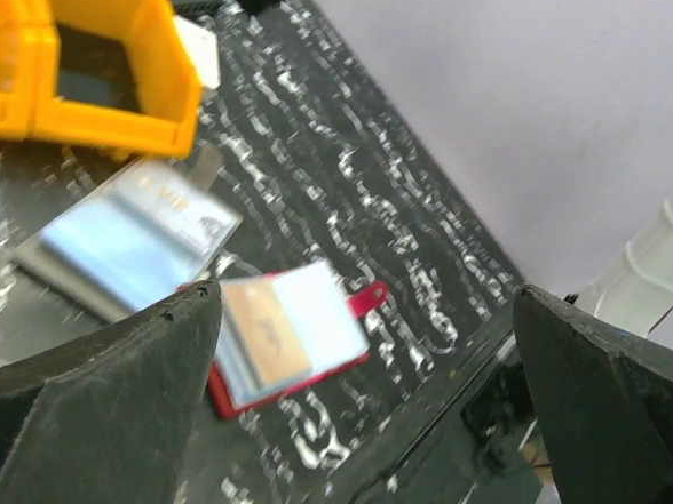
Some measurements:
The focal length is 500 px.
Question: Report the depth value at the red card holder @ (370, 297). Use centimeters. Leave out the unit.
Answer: 48.6

